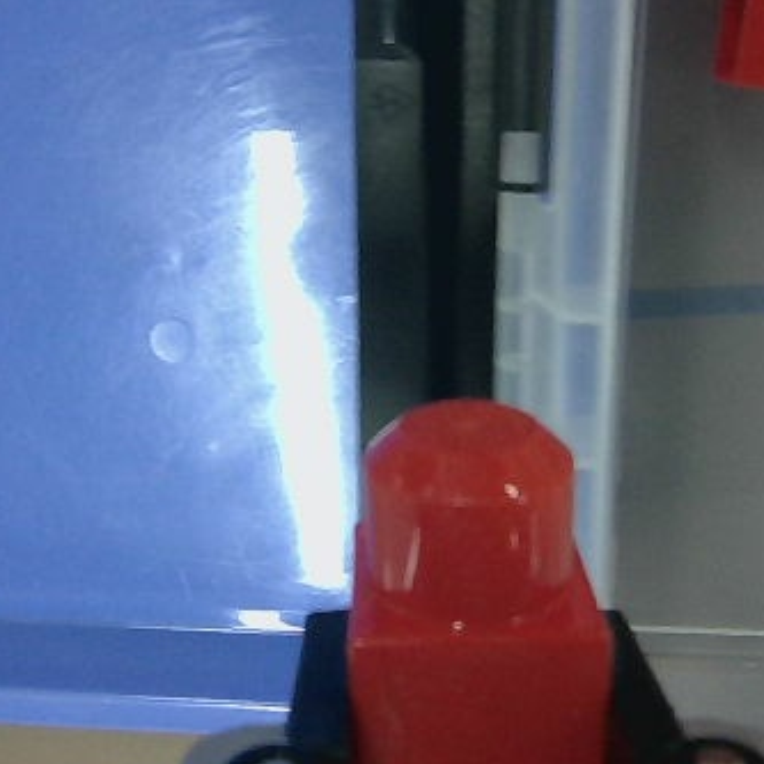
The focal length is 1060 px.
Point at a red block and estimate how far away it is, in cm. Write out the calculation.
Position in the image: (469, 586)
Edge pixels: (349, 619), (606, 619)
Apparent size = 606 - 349 = 257 px
True size: about 3.1 cm
Distance = focal length * true size / apparent size = 1060 * 3.1 / 257 = 12.8 cm
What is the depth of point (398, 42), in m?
0.200
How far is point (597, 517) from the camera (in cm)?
20.0
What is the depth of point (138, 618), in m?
0.401
